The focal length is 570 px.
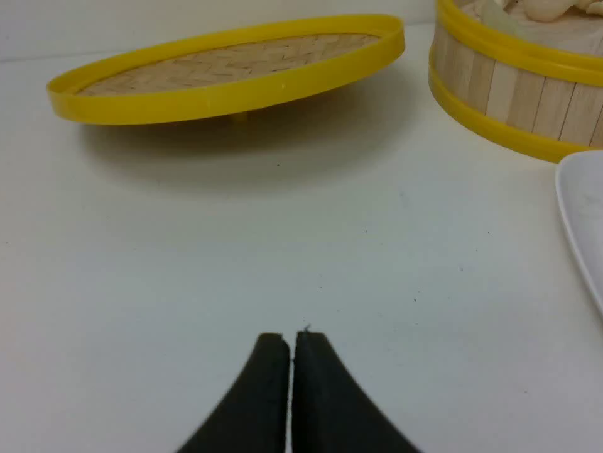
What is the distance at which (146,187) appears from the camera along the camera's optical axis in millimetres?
380

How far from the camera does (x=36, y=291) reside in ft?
1.014

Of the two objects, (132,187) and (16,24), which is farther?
(16,24)

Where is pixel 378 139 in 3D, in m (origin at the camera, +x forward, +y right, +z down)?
(0.410, 0.055, -0.062)

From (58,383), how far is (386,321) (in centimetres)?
16.1

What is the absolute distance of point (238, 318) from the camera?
0.951 feet

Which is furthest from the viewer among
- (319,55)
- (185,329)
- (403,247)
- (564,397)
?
(319,55)

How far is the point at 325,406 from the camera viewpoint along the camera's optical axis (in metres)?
0.085

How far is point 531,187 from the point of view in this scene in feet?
1.191

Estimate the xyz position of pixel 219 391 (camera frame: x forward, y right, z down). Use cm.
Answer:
(25.7, -3.7, 7.5)

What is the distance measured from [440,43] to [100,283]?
28.9 centimetres

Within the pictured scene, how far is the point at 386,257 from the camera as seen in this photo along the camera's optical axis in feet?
1.047

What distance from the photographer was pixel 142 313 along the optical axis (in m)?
0.294

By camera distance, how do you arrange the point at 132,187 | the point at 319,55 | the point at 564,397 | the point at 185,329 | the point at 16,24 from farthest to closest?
1. the point at 16,24
2. the point at 319,55
3. the point at 132,187
4. the point at 185,329
5. the point at 564,397

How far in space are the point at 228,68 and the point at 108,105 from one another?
6.90 inches

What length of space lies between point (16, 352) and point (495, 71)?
0.323 metres

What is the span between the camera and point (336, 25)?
474mm

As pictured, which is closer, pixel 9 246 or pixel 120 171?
pixel 9 246

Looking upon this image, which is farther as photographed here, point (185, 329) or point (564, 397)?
point (185, 329)

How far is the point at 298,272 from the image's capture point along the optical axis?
313mm

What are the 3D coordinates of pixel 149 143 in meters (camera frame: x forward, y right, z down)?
(0.422, -0.113, -0.062)

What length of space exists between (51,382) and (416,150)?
0.888 feet
